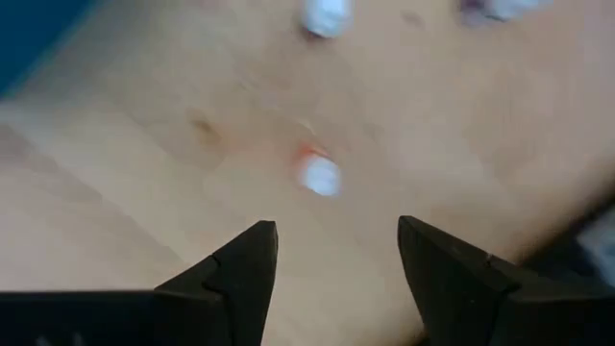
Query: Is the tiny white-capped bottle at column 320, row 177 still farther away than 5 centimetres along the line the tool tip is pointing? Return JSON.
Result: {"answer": true}
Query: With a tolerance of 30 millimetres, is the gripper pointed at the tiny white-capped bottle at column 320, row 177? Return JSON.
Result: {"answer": true}
